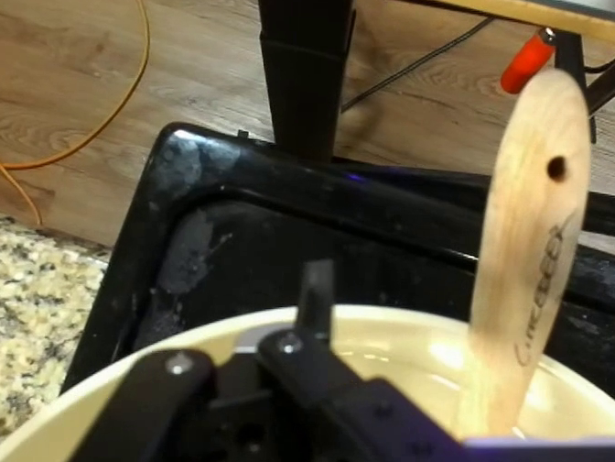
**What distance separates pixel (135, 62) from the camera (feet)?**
~4.2 feet

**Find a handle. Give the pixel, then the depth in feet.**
(532, 248), 0.5 feet

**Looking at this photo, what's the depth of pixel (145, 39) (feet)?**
~4.2 feet

